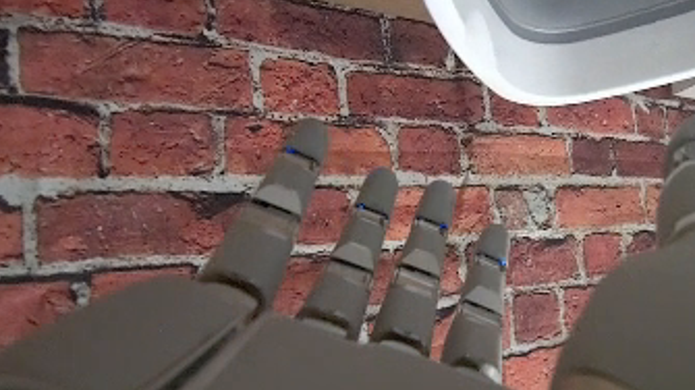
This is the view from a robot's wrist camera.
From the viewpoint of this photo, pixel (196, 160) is 21 inches away.
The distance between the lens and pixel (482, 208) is 23 inches.
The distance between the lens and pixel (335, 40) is 23 inches.
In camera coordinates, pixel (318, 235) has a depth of 21 inches.
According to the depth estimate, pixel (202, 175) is 21 inches from the camera.
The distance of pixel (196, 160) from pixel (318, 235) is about 5 inches.
